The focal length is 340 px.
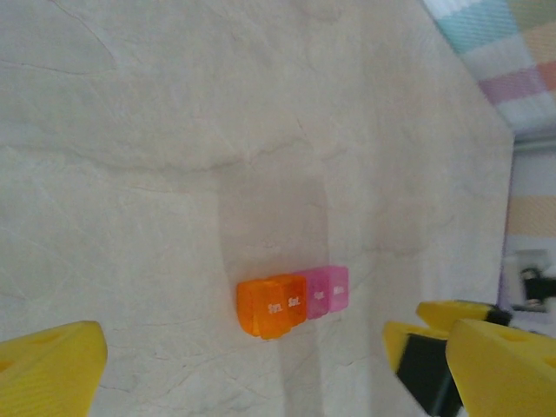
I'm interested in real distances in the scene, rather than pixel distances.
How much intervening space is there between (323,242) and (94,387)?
26.5 cm

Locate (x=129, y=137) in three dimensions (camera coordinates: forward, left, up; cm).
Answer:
(21.6, 9.1, 4.6)

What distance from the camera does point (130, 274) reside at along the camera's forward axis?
217 millimetres

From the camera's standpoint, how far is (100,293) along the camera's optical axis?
8.10 inches

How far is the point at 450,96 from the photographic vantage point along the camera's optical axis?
51.7 centimetres

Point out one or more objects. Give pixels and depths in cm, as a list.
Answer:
- containers [291, 301]: 26.3 cm

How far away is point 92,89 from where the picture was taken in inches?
7.96

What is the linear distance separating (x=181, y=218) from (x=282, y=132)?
0.393 ft

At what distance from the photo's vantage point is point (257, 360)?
28.3 cm

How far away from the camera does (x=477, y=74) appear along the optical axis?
578 millimetres

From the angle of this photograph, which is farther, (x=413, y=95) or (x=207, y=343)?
(x=413, y=95)

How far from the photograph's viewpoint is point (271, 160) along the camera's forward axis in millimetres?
291

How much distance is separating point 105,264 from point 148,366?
0.075m

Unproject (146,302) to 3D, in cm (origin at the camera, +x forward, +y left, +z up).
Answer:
(22.4, 8.3, -6.1)

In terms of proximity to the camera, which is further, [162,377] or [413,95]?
[413,95]

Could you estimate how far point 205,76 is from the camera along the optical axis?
9.85 inches

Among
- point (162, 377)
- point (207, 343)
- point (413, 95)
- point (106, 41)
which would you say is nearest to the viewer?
point (106, 41)

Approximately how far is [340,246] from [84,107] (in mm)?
254
